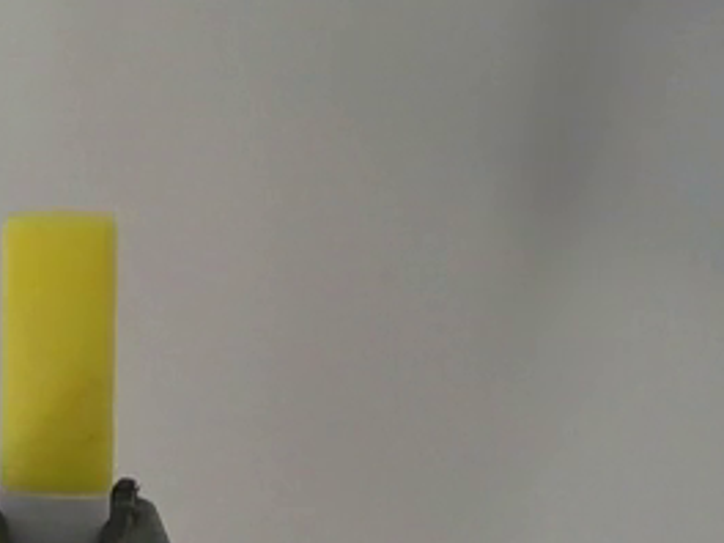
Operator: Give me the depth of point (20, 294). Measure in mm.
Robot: 119mm
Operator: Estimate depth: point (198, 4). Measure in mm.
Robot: 242mm
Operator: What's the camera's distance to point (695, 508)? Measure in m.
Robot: 0.242m
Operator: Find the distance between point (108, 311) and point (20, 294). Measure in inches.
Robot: 0.4in
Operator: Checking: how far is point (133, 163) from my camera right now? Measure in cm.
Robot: 24.3cm
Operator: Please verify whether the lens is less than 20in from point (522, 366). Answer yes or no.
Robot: yes
